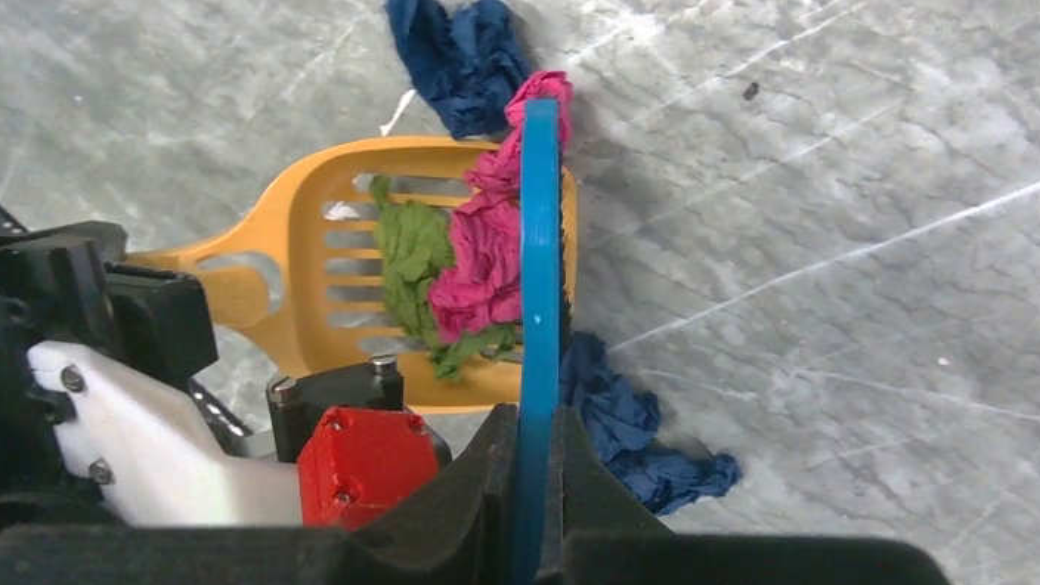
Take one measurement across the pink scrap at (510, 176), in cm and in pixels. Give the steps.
Physical span ≈ 9.6 cm
Edge pixels: (467, 330), (540, 71)
Apparent span = sqrt((540 - 467)^2 + (330 - 71)^2) = 269 px
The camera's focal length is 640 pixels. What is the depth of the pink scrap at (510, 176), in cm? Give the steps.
Distance from the camera = focal length * physical span / apparent span = 640 * 9.6 / 269 = 22.8 cm
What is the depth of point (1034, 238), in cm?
20.8
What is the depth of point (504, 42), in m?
0.223
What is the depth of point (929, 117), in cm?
20.4
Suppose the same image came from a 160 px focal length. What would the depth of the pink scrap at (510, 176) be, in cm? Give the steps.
Distance from the camera = focal length * physical span / apparent span = 160 * 9.6 / 269 = 5.7 cm
